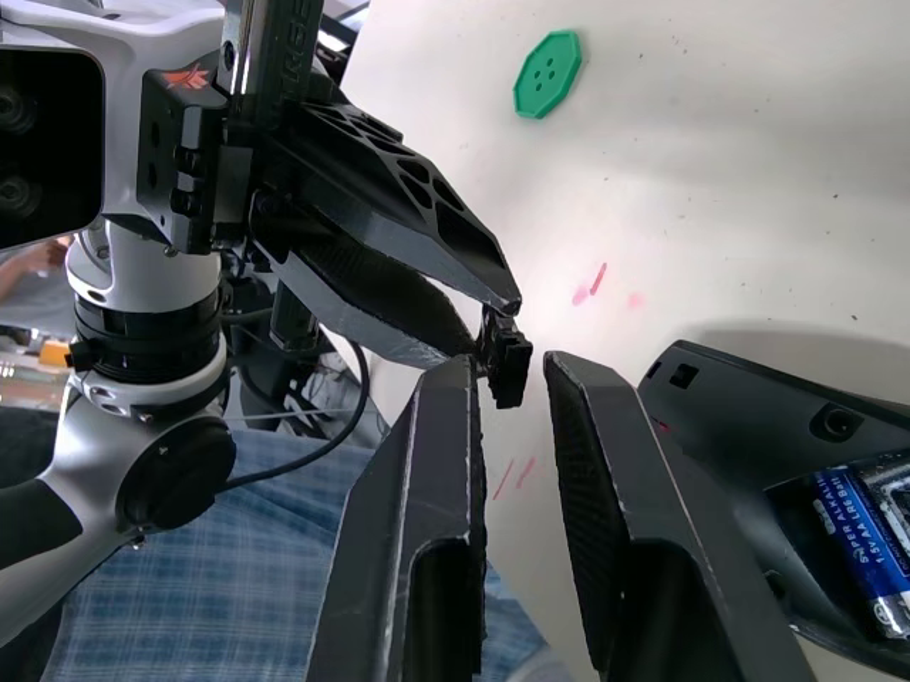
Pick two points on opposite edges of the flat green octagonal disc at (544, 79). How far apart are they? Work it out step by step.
True size ~ 4.7 cm
Edge pixels: (526, 117), (570, 29)
Size in pixels = sqrt((570 - 526)**2 + (117 - 29)**2) = 98 px
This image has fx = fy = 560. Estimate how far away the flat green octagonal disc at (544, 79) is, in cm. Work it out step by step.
Distance = focal length * true size / size in pixels = 560 * 4.7 / 98 = 26.9 cm
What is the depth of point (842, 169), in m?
0.162
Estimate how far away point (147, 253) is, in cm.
22.2
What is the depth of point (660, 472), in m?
0.064
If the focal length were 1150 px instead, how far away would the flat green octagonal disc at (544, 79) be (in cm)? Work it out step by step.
Distance = focal length * true size / size in pixels = 1150 * 4.7 / 98 = 55.2 cm
